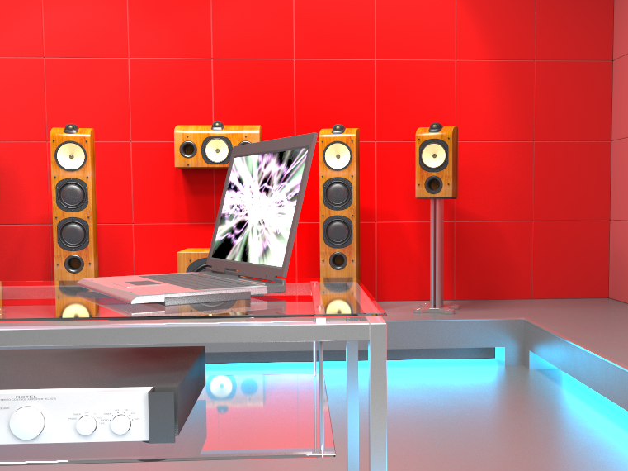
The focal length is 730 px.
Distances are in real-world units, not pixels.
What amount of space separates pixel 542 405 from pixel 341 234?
1.47 meters

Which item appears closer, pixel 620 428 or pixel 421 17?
pixel 620 428

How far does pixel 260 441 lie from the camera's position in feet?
3.73

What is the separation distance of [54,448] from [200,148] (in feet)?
10.8

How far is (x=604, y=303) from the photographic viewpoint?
14.3ft

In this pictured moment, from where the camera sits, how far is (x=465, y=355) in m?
4.02

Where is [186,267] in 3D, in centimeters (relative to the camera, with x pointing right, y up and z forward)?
(-68, -17, 395)

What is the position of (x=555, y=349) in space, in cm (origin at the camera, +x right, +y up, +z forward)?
(112, -53, 333)

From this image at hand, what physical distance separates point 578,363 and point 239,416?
2.20m

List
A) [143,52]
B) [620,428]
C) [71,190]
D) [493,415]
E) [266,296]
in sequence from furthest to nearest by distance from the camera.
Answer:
[143,52], [71,190], [493,415], [620,428], [266,296]

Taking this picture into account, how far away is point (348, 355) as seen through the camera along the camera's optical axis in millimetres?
1587

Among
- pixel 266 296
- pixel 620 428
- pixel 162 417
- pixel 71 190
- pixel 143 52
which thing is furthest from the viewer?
pixel 143 52

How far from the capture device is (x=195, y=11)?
450cm

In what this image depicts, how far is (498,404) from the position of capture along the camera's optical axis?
3076 mm

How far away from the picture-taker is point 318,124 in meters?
4.54

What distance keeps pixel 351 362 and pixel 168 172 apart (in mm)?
3173

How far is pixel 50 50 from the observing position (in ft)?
14.7

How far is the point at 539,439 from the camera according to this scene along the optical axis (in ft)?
8.55

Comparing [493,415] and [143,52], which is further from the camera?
[143,52]

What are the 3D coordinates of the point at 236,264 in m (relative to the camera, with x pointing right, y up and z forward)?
(-0.15, -0.06, 1.44)

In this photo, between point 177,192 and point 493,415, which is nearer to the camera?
point 493,415

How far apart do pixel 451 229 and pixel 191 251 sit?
1652 millimetres

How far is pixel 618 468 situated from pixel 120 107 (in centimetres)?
345
